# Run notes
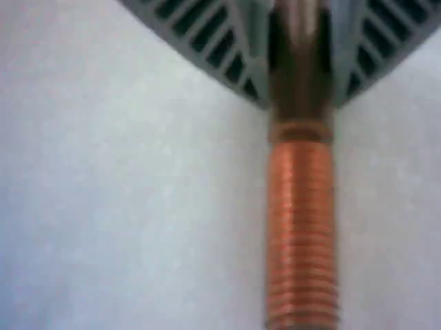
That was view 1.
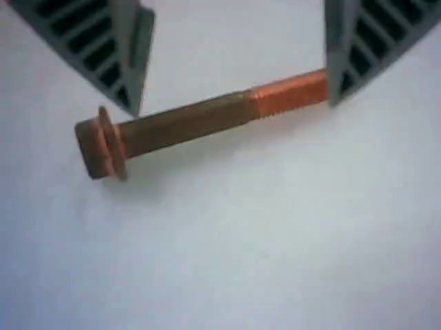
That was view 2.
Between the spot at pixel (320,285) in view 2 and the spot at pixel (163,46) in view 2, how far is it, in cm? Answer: 19.9
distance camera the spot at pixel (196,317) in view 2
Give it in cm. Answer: 24.8
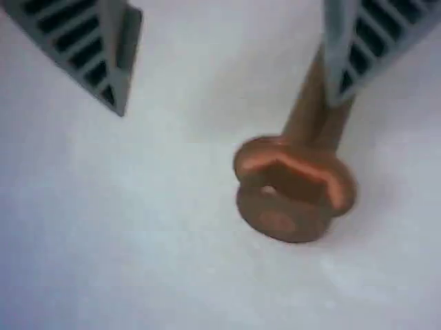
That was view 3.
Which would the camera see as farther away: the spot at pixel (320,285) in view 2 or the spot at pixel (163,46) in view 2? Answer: spot at pixel (320,285) in view 2
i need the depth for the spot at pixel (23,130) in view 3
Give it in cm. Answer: 11.8
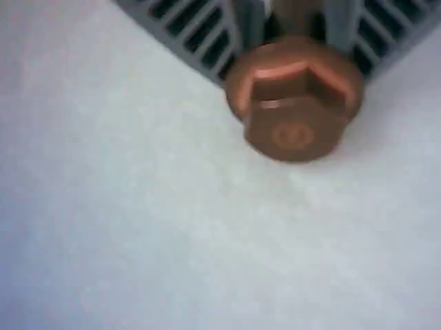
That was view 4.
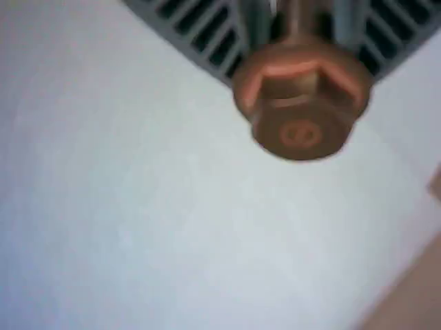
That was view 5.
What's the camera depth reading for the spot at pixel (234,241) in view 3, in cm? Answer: 17.0
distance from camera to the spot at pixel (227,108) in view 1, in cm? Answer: 10.7
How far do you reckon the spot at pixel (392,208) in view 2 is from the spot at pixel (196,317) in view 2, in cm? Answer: 16.5
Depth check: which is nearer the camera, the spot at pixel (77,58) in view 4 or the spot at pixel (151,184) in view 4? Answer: spot at pixel (77,58) in view 4
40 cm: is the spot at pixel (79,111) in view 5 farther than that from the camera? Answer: No.
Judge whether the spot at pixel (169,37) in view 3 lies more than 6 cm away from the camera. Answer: Yes.
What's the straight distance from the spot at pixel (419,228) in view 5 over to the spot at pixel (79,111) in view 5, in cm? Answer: 30.9
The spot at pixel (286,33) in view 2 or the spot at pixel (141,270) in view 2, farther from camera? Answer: spot at pixel (141,270) in view 2
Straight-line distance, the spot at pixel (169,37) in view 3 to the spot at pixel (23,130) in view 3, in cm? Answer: 6.5
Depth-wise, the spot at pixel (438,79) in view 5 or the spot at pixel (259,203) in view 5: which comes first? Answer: spot at pixel (438,79) in view 5
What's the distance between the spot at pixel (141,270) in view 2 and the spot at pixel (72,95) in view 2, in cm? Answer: 13.0
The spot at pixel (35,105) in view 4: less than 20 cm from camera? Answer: Yes.
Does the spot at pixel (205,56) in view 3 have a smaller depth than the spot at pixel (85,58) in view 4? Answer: No.
